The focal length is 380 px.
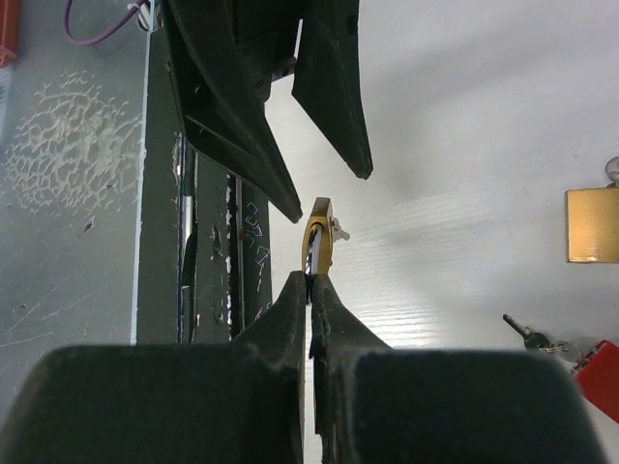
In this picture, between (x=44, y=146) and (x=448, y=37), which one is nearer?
(x=448, y=37)

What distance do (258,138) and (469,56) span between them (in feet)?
0.685

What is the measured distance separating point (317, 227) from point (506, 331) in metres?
0.164

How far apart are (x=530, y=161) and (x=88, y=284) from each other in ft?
1.517

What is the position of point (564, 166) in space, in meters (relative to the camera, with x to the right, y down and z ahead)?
(0.167, -0.046, 0.249)

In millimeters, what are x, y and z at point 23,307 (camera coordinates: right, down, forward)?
(-378, 93, 489)

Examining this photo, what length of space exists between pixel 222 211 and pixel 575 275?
0.291 meters

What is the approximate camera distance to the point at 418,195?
0.948ft

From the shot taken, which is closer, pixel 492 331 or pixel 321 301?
pixel 321 301

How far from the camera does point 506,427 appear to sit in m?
0.030

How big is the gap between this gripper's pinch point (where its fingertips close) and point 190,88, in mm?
113

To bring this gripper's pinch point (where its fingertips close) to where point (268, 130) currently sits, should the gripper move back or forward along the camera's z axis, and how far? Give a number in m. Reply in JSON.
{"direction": "forward", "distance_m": 0.032}

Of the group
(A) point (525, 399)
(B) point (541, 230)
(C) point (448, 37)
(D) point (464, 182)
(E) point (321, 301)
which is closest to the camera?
(A) point (525, 399)

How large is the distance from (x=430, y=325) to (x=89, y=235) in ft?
1.332

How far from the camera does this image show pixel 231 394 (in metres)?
0.032

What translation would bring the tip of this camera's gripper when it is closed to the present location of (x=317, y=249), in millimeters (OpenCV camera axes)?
(3, -13, 6)

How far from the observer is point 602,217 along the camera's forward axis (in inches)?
8.66

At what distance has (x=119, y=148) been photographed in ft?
1.512

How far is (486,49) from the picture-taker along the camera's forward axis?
287mm

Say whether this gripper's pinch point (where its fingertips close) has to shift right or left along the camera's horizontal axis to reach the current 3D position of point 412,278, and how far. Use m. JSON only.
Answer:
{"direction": "right", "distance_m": 0.074}

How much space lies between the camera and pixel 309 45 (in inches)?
7.72

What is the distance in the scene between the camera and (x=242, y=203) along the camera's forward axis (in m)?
0.385

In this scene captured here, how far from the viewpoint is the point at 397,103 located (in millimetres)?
312

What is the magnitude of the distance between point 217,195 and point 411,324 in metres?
0.223

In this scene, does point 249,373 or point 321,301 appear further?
point 321,301

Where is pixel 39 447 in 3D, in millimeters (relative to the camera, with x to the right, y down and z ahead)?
(-22, 17, 30)

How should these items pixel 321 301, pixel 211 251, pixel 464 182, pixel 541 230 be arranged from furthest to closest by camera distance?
1. pixel 211 251
2. pixel 464 182
3. pixel 541 230
4. pixel 321 301
